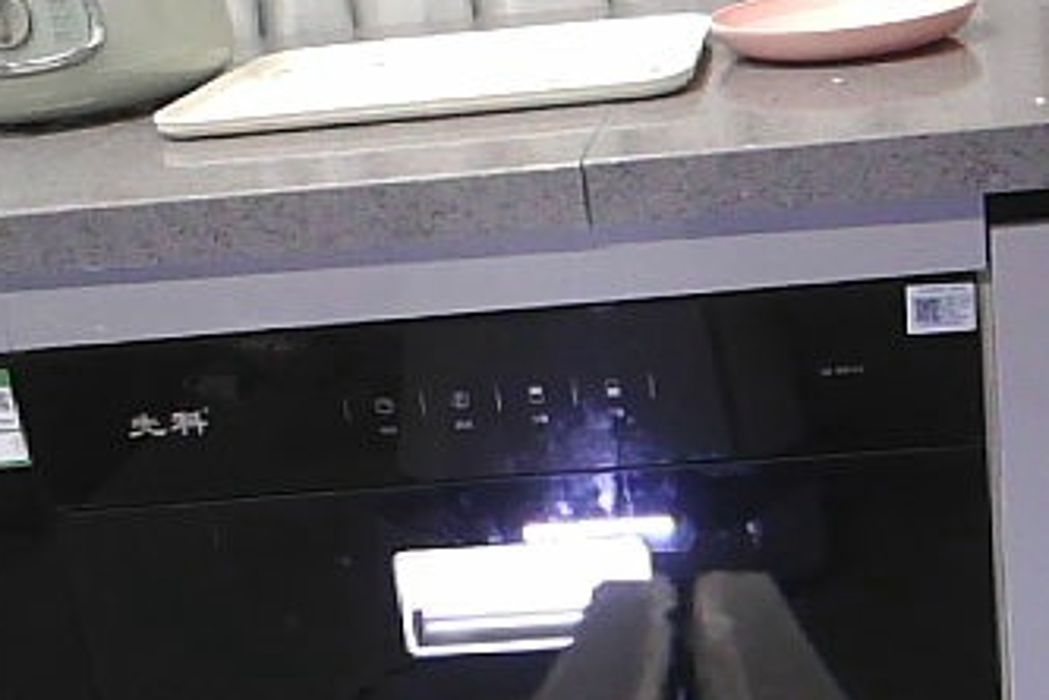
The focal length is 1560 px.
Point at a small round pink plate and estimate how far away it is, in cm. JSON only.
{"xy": [886, 26], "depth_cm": 105.2}
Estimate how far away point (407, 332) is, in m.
0.945
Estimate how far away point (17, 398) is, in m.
0.974
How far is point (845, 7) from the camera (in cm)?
122.0
